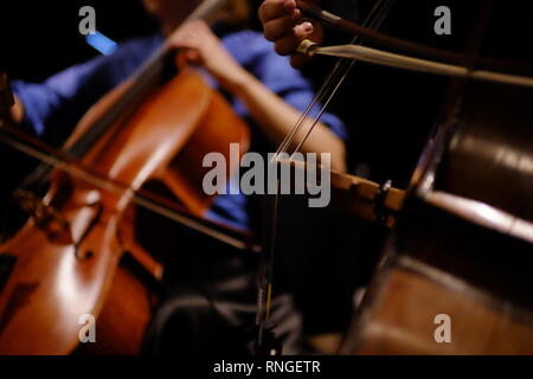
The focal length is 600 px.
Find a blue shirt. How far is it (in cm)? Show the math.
Position in the image: (122, 64)
Endpoints: (13, 88), (340, 121)
Apparent span = √((340 − 13)² + (121 − 88)²) = 329 px
Actual span ≈ 68.0 cm
Distance from the camera = focal length × actual span ÷ apparent span = 600 × 68.0 ÷ 329 = 124.0 cm
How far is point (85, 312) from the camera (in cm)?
81.2
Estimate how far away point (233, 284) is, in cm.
96.2
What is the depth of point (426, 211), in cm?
61.1
